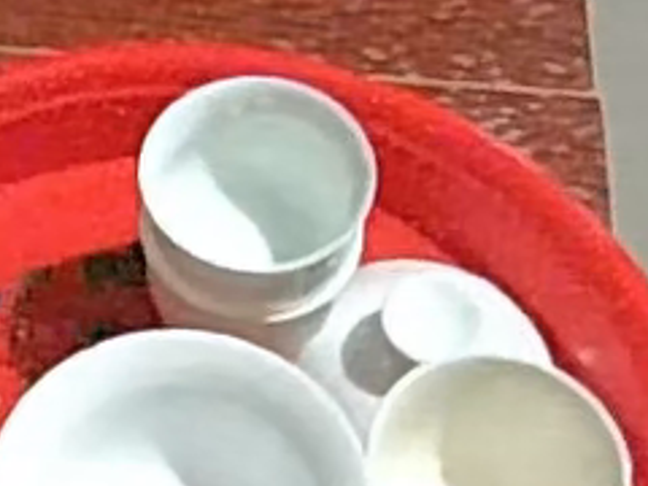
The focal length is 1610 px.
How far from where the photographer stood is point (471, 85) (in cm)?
49.3

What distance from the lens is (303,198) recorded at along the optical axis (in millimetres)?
398

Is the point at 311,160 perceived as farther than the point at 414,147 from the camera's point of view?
No

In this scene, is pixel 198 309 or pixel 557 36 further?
pixel 557 36

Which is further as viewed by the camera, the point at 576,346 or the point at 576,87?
the point at 576,87

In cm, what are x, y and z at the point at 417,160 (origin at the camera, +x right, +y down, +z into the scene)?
(2.5, -2.2, 44.5)

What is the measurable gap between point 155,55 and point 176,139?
6.3 centimetres

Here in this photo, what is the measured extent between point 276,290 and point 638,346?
3.78 inches

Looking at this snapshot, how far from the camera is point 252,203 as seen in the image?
1.332 ft

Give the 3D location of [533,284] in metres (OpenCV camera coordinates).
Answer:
(0.055, 0.011, 0.436)

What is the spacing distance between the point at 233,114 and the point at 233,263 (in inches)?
1.47

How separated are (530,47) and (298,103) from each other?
13.0 cm

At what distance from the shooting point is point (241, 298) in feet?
1.273

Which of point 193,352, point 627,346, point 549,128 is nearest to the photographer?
point 193,352

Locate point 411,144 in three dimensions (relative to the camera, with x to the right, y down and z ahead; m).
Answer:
(0.023, -0.027, 0.443)

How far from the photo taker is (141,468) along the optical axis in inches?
15.36

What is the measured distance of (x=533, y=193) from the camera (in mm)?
431

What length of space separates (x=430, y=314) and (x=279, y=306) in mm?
46

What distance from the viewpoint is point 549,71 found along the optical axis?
0.496 metres

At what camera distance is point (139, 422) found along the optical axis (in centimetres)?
38.1

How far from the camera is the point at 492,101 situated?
0.491m

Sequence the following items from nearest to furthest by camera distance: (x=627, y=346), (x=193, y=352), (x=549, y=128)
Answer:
(x=193, y=352)
(x=627, y=346)
(x=549, y=128)

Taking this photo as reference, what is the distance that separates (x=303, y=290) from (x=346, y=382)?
0.036m
